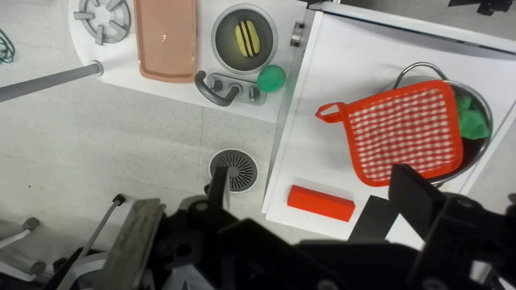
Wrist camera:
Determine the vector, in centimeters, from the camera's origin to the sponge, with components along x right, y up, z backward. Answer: -2.2, 25.7, -71.6
